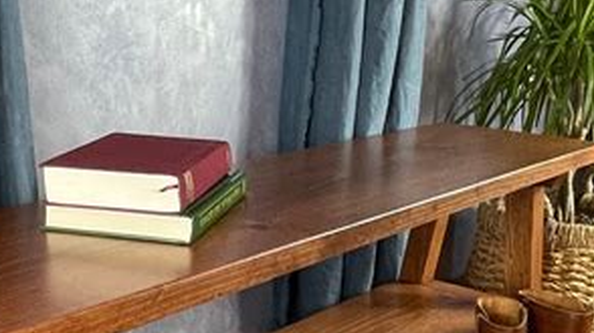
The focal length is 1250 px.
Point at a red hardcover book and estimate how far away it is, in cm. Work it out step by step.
Pixel: (136, 172)
Endpoints: (43, 180), (231, 166)
Apparent size = √((231 - 43)² + (180 - 166)²) = 189 px
Actual size ≈ 19.1 cm
Distance from the camera = focal length · actual size / apparent size = 1250 · 19.1 / 189 = 126.3 cm
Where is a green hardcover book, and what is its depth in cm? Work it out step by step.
Pixel: (148, 220)
Endpoints: (47, 229), (243, 196)
Apparent size = √((243 - 47)² + (229 - 196)²) = 199 px
Actual size ≈ 20.2 cm
Distance from the camera = focal length · actual size / apparent size = 1250 · 20.2 / 199 = 126.9 cm
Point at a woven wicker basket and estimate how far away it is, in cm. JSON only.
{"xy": [576, 251], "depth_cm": 216.3}
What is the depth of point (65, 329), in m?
1.082
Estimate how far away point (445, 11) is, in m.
2.266
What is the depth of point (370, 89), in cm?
194.5
